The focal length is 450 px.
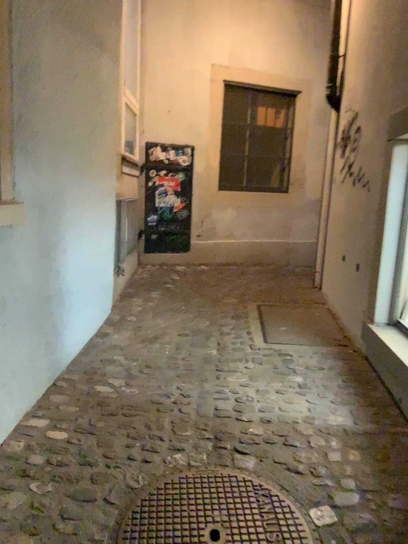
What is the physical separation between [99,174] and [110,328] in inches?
44.1

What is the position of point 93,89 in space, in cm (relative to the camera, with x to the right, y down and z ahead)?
(-72, -119, 293)

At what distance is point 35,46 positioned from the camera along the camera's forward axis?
209 cm

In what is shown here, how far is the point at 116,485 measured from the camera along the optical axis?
181cm

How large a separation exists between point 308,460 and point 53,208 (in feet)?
5.80

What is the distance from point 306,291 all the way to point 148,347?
1992 millimetres

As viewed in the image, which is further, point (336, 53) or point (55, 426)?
point (336, 53)

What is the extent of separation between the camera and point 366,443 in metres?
2.10

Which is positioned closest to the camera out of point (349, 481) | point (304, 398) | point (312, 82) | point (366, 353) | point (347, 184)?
point (349, 481)

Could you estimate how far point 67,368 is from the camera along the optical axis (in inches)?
106

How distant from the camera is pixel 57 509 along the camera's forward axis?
166cm

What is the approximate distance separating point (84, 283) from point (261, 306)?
1.68 m

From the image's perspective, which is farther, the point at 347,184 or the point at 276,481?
the point at 347,184

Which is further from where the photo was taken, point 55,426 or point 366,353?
point 366,353

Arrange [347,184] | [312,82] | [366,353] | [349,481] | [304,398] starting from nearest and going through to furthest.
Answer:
[349,481] < [304,398] < [366,353] < [347,184] < [312,82]

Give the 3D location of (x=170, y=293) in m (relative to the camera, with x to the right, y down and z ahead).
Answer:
(-0.33, 0.21, 4.34)

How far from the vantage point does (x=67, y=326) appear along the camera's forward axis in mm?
2733

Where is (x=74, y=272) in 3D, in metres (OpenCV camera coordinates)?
(-0.80, 0.00, 2.78)

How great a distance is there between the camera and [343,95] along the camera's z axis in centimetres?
375

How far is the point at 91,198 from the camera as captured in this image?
3007 millimetres

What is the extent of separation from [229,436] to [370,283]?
1.41 metres

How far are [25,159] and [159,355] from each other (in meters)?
1.52

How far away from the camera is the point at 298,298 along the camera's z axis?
14.1ft
